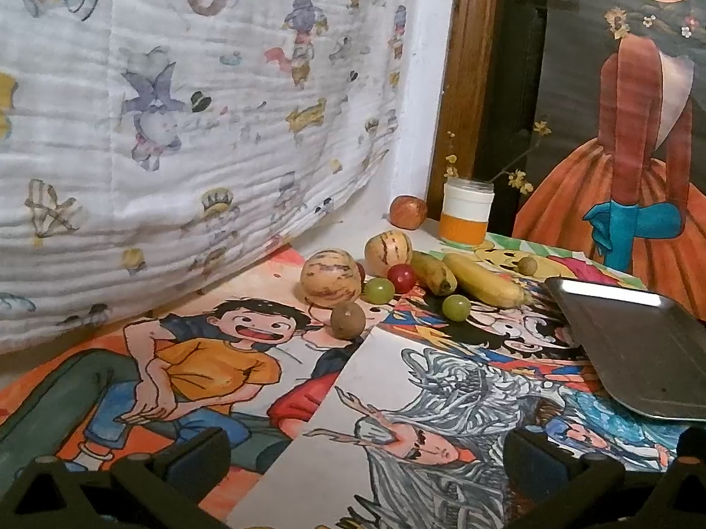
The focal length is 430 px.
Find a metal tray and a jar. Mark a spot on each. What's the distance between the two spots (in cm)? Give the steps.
Metal tray: pixel (655, 358), depth ≈ 35.5 cm
Jar: pixel (466, 200), depth ≈ 64.5 cm
Offset across the image ≈ 26.6 cm
Depth offset = 64.5 − 35.5 = 29.0 cm
Straight-line distance = √(offset across the image² + depth offset²) = √(26.6² + 29.0²) = 39.4 cm
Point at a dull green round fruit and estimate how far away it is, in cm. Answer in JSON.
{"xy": [456, 306], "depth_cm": 37.6}
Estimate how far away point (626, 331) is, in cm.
40.9
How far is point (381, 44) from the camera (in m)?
0.476
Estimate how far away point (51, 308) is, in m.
0.184
